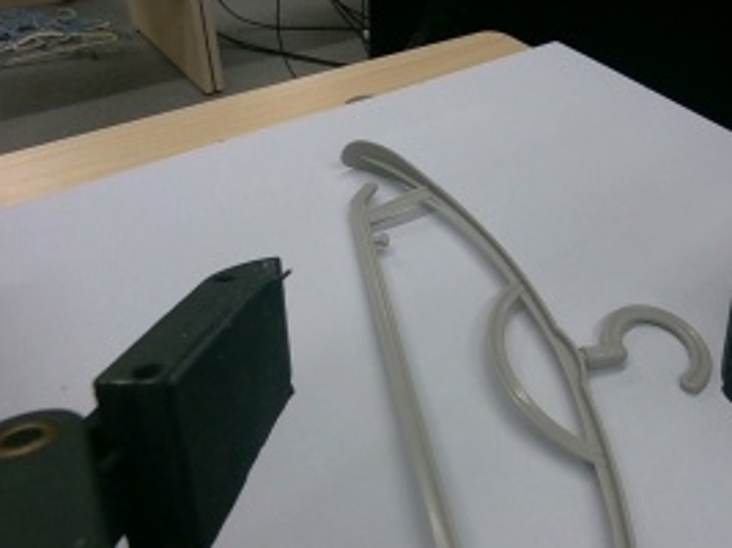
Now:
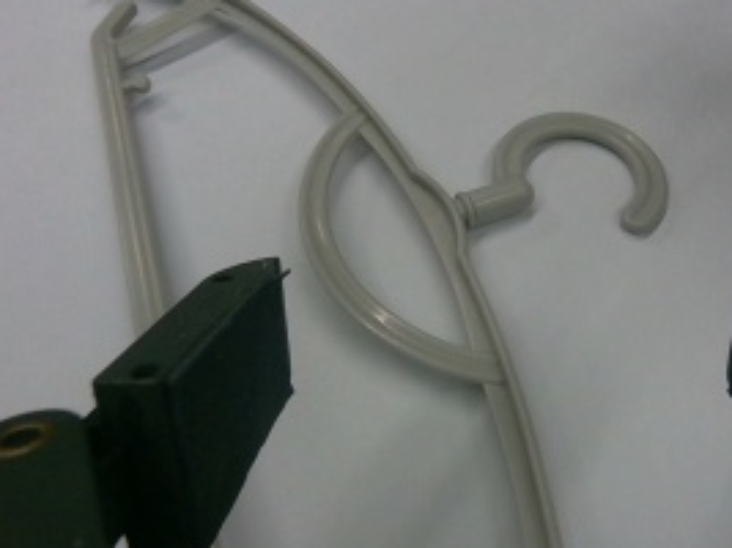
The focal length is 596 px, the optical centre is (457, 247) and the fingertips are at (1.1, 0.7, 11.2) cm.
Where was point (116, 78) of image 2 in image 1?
[368, 232]
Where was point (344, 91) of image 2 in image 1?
[511, 268]
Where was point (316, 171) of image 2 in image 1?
[497, 317]
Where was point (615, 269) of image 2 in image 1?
[676, 413]
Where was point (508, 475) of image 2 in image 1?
[607, 521]
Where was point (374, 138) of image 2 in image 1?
[530, 302]
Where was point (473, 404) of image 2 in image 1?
[588, 476]
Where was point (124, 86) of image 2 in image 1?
[375, 239]
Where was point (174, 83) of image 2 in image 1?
[398, 240]
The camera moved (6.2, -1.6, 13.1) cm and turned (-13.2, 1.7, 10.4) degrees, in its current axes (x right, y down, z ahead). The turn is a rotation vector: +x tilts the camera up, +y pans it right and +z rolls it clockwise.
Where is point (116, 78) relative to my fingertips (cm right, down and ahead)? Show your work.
Match in image 1: (368, 232)
Lens distortion: small
Without the rotation = (368, 232) rotated by (13.2, -1.7, -10.4) degrees = (333, 111)
Shift in x = 333 - 116 = 217 px
Pixels from centre = 333 - 457 = -124 px
Depth = (focal length · move right - pixels from centre · move ahead) / shift = (596 · 6.2 - (-124) · 13.1) / 217 = (3695.2 - (-1624.4)) / 217 = 5319.6 / 217 = 24.5 cm
Right of the camera ≈ -14.2 cm
Down from the camera ≈ -7.1 cm
From the fingertips = (right, down, depth) - fingertips = (-14.2, -7.1, 24.5) - (1.1, 0.7, 11.2) = (-15.3, -7.8, 13.3) cm
Between the fingers? no
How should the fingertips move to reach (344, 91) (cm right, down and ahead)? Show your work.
Match in image 1: (511, 268)
Lens distortion: small
Without the rotation = (511, 268) rotated by (13.2, -1.7, -10.4) degrees = (484, 121)
Shift in x = 484 - 344 = 140 px
Pixels from centre = 484 - 457 = 27 px
Depth = (focal length · move right - pixels from centre · move ahead) / shift = (596 · 6.2 - 27 · 13.1) / 140 = (3695.2 - 353.7) / 140 = 3341.5 / 140 = 23.9 cm
Right of the camera = (x - centre x) · depth / focal length = (344 - 457) · 23.9 / 596 = -4.5 cm
Down from the camera = (y - centre y) · depth / focal length = (91 - 247) · 23.9 / 596 = -6.3 cm
From the fingertips = (right, down, depth) - fingertips = (-4.5, -6.3, 23.9) - (1.1, 0.7, 11.2) = (-5.6, -7.0, 12.7) cm
Between the fingers? no
